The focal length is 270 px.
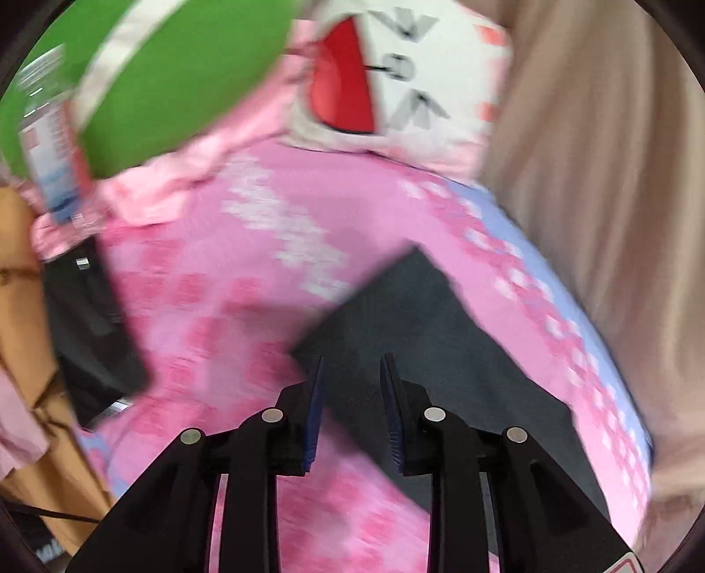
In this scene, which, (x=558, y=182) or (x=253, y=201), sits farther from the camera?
(x=558, y=182)

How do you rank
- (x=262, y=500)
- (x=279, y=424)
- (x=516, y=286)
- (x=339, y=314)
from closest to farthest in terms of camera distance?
1. (x=262, y=500)
2. (x=279, y=424)
3. (x=339, y=314)
4. (x=516, y=286)

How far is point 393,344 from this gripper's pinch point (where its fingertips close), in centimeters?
10.2

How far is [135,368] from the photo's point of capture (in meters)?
0.15

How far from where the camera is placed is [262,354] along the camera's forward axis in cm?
20.0

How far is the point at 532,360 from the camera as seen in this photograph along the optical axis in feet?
1.03

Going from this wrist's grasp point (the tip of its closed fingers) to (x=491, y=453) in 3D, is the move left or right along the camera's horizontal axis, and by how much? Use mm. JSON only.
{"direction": "right", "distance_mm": 41}

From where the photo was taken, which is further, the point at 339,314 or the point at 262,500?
the point at 339,314

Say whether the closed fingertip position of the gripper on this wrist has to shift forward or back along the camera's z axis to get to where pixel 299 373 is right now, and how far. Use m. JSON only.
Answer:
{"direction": "forward", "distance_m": 0.072}

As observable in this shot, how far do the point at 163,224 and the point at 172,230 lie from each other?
0.053ft

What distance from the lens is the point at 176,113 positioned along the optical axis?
0.624 feet

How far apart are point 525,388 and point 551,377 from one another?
10.8cm

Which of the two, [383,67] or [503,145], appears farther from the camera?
[503,145]

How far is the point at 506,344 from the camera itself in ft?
1.01

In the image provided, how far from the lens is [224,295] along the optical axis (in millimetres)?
212

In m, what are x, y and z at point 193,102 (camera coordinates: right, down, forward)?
(-0.173, -0.205, 0.196)

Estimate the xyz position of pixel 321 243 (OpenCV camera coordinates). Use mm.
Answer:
(-35, -53, 278)

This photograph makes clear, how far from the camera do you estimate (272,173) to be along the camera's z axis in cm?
31.1

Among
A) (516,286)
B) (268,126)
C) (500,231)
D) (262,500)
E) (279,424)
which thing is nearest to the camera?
(262,500)

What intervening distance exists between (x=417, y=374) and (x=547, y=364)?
0.840ft

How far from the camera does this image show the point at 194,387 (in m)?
0.17

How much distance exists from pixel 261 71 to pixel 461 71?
0.946 feet

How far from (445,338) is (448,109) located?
348mm

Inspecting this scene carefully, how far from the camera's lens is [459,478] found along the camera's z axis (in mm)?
51

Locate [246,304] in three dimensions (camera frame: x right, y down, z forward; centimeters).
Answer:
(-9.2, 0.8, 21.6)

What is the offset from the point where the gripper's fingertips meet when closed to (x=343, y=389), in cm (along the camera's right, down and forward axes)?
(-0.9, 4.0, 7.4)

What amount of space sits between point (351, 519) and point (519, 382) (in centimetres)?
22.8
